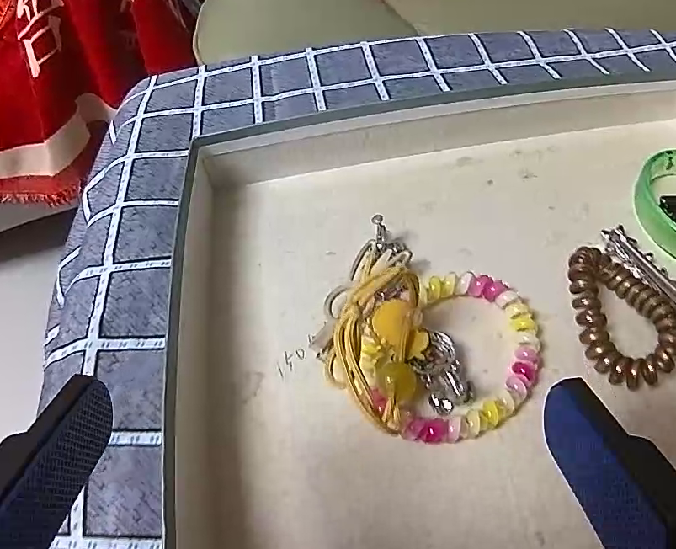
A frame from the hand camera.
Q1. camera to the surface at column 673, row 413 distance pls
(in inches)
A1. I'd say 6.3 inches.

Q2. camera to the surface at column 79, row 340 distance pls
(in inches)
A2. I'd say 8.1 inches.

Q3. camera to the surface at column 280, row 269 distance pls
(in inches)
A3. I'd say 8.8 inches.

Q4. camera to the surface at column 602, row 214 distance pls
(in inches)
A4. I'd say 8.7 inches.

Q5. camera to the surface at column 365, row 443 distance pls
(in inches)
A5. I'd say 6.7 inches.

Q6. camera to the surface at column 77, row 157 distance pls
(in inches)
A6. I'd say 27.8 inches.

